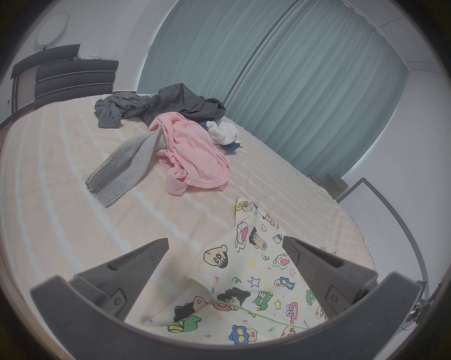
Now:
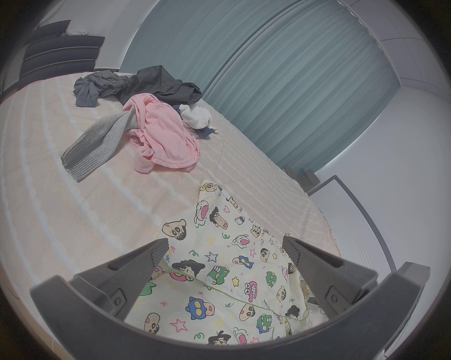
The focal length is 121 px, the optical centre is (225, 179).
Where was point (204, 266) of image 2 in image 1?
[249, 294]
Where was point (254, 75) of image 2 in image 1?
[269, 84]
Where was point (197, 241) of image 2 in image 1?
[239, 266]
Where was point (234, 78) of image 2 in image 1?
[250, 89]
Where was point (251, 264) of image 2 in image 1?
[292, 284]
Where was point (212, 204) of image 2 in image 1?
[251, 225]
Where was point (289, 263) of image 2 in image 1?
hidden
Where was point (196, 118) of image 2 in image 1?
[223, 134]
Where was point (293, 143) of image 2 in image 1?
[316, 149]
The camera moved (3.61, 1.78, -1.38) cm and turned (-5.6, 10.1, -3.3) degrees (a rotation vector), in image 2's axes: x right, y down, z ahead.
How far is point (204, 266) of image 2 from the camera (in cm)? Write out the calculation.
Match in image 1: (249, 294)
Lens distortion: too large to triangulate
Estimated depth ≈ 18.0 cm
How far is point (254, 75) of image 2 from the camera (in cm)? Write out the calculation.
Match in image 1: (269, 84)
Lens distortion: too large to triangulate
Estimated depth ≈ 101.8 cm
